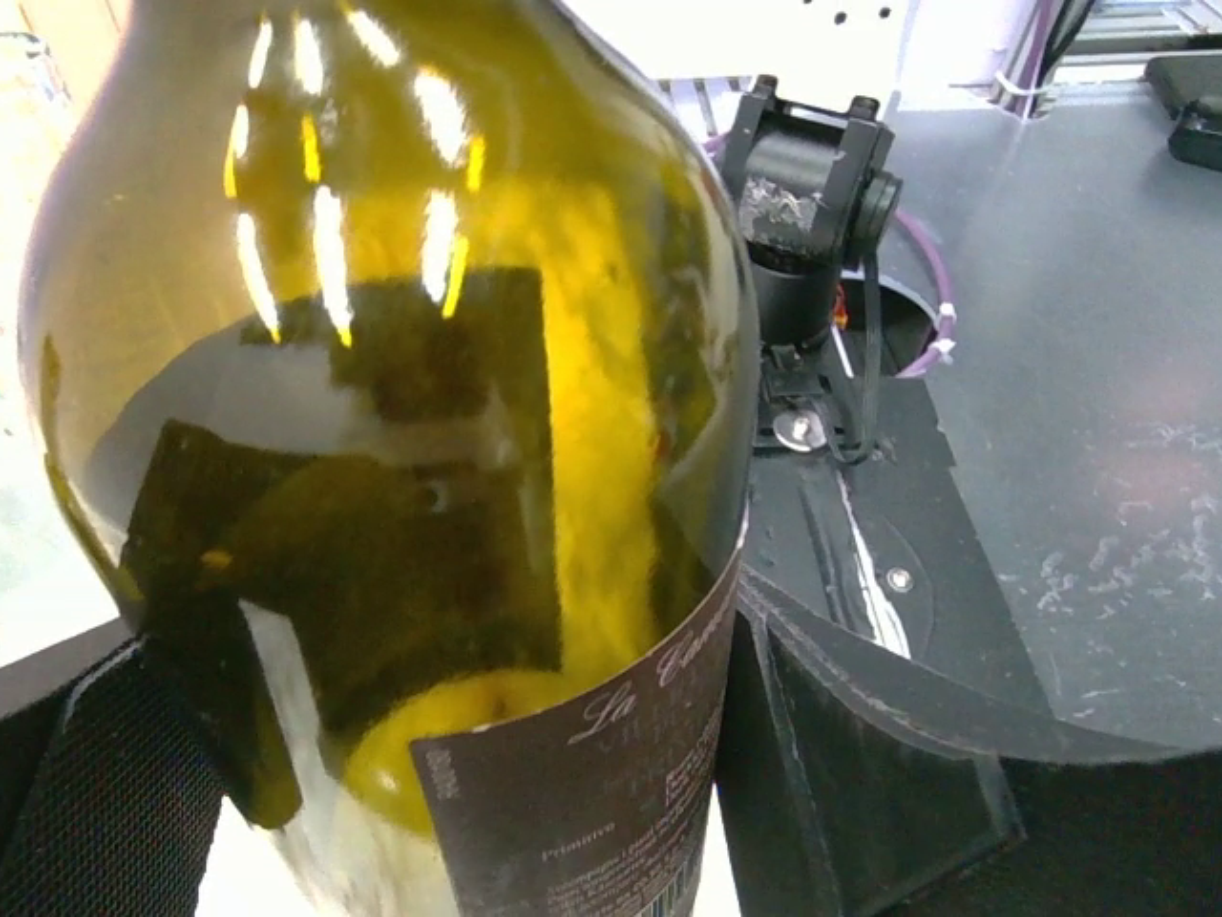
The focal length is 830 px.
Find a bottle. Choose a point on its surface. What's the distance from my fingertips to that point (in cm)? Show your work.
Where the fingertips would meet: pixel (474, 573), depth ≈ 14.9 cm
Bottle: pixel (386, 314), depth ≈ 6.2 cm
Ahead = object depth - fingertip depth = 6.2 - 14.9 = -8.7 cm
Right of the fingertips ≈ -0.2 cm
Down from the fingertips ≈ -3.0 cm
Straight-line distance = sqrt(ahead^2 + right^2 + down^2) = sqrt((-8.7)^2 + (-0.2)^2 + (-3.0)^2) = 9.2 cm
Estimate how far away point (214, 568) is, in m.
0.072
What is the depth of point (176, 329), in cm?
6.6
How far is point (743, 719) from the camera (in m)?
0.097
